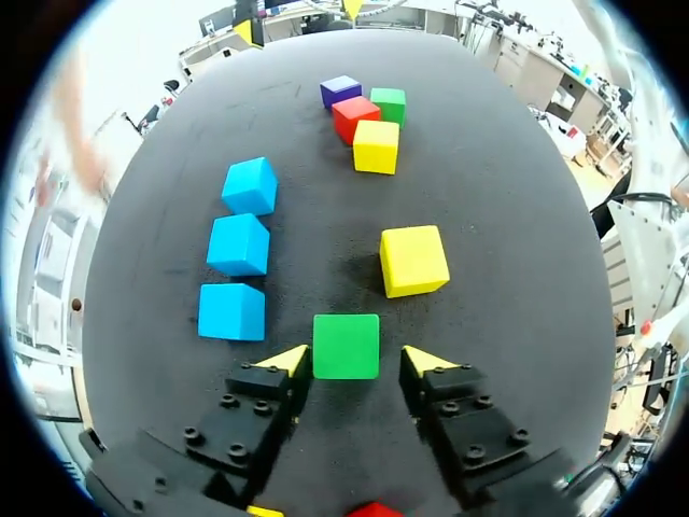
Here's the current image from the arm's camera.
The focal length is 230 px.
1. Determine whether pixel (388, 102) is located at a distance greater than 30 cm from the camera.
No
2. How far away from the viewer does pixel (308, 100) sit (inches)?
It's 8.2 in away.
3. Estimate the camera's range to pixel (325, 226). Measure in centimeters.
Around 15.1 cm.
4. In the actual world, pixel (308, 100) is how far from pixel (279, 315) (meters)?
0.232 m or so.
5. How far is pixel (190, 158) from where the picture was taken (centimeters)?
Roughly 19.4 cm.
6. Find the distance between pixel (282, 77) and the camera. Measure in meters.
It's roughly 0.243 m from the lens.
